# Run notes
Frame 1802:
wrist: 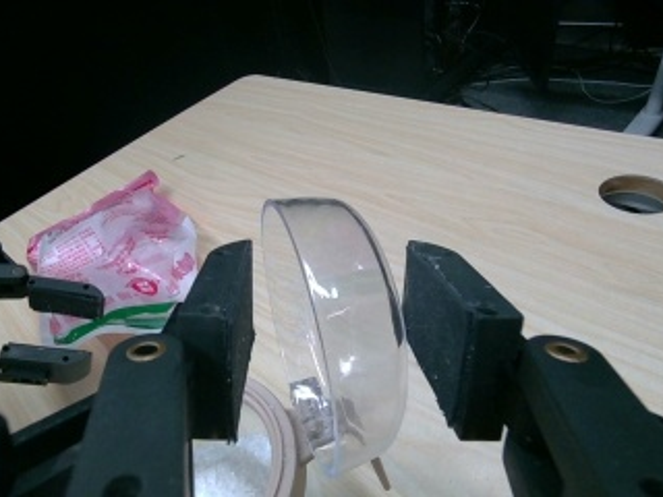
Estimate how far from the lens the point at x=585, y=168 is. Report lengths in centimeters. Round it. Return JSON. {"answer_cm": 40}
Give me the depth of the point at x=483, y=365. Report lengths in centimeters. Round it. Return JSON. {"answer_cm": 8}
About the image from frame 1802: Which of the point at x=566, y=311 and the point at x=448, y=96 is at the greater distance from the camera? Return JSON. {"answer": "point at x=448, y=96"}
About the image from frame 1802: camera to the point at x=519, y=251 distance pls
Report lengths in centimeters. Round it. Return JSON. {"answer_cm": 34}
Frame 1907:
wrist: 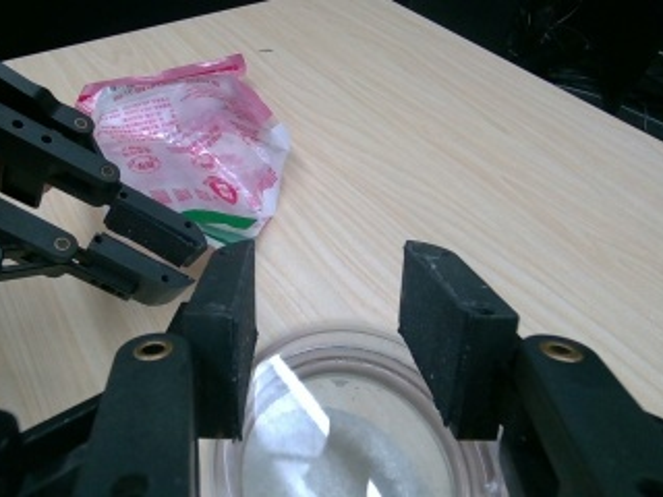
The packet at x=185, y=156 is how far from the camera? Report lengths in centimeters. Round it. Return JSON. {"answer_cm": 30}
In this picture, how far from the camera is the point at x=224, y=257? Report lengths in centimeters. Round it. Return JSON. {"answer_cm": 9}
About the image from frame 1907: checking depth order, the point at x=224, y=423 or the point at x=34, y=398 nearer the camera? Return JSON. {"answer": "point at x=224, y=423"}
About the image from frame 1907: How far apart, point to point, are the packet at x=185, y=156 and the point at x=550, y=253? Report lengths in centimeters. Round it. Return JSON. {"answer_cm": 26}
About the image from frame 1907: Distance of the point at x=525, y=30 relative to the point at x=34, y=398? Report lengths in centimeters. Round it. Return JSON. {"answer_cm": 184}
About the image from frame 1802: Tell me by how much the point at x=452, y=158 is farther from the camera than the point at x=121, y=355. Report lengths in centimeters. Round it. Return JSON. {"answer_cm": 37}
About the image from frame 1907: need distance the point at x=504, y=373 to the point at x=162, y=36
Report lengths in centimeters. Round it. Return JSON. {"answer_cm": 51}
